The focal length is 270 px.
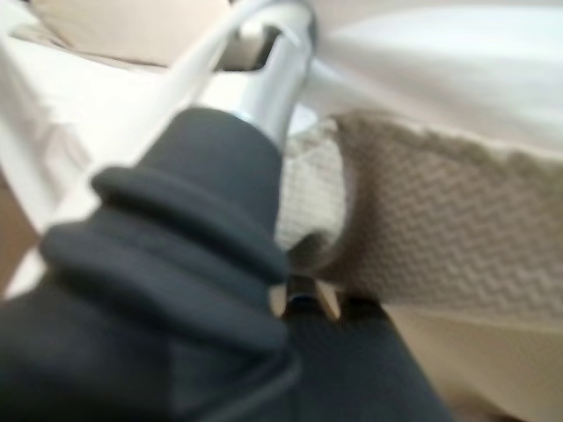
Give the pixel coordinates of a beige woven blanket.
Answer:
(440, 229)

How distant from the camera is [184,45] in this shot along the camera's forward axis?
0.757 metres

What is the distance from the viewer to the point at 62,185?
0.390 m
